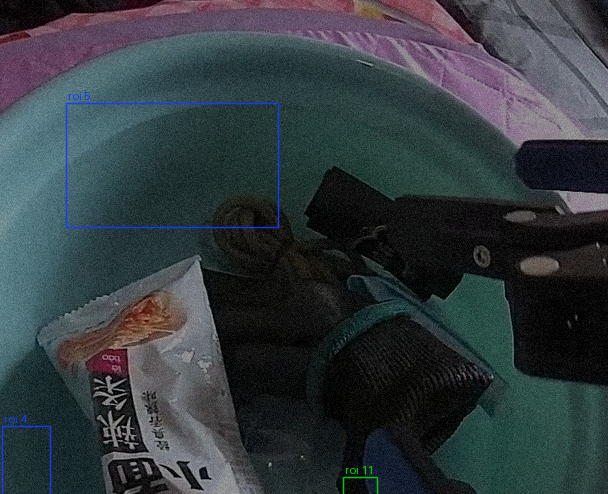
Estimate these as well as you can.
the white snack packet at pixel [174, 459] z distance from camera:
13 cm
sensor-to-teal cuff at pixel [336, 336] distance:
16 cm
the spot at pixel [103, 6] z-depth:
71 cm
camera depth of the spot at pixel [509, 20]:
100 cm
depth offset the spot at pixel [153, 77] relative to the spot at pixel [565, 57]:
-85 cm
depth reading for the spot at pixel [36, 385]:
17 cm
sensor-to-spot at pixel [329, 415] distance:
16 cm
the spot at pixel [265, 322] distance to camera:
18 cm
